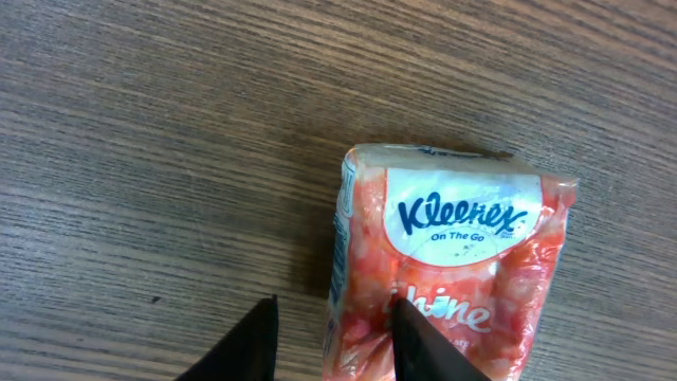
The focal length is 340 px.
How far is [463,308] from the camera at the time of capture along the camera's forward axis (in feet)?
0.300

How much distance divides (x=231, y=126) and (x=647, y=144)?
12.8cm

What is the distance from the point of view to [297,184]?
101 millimetres

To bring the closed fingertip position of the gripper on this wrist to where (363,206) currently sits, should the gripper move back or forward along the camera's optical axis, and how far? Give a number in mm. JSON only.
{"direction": "back", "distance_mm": 17}

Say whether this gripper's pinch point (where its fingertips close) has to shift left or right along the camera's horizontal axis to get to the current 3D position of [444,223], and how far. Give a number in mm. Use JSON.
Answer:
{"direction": "right", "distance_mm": 26}

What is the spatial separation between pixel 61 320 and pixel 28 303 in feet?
0.035

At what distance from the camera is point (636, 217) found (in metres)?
0.114

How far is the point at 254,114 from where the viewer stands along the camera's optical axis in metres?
0.094

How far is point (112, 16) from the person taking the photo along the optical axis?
8.5 centimetres

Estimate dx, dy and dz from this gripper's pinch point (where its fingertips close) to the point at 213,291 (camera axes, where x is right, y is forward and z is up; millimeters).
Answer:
(-38, 13, 3)

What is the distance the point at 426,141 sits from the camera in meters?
0.101

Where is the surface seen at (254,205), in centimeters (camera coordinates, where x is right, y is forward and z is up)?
(-2.4, 10.1, -0.5)

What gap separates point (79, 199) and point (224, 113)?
4.9 centimetres

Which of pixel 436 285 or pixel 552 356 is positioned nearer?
pixel 436 285

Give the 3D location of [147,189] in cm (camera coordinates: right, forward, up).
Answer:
(-5.4, 9.8, 0.0)

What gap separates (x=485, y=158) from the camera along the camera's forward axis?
9.8cm

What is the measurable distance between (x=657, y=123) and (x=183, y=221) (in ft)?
0.484

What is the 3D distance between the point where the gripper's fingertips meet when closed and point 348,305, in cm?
1.1

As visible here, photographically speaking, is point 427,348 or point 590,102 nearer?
point 427,348

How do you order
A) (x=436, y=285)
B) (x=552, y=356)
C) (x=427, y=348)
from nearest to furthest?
(x=427, y=348) < (x=436, y=285) < (x=552, y=356)

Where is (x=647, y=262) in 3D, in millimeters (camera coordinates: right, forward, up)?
(110, 119, -26)

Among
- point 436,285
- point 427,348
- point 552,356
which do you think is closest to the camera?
point 427,348

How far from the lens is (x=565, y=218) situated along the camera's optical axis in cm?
8.4

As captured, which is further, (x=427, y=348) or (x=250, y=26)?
(x=250, y=26)

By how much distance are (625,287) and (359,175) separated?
0.376 ft

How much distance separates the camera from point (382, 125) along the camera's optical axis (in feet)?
0.322

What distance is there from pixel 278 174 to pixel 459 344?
0.070 m
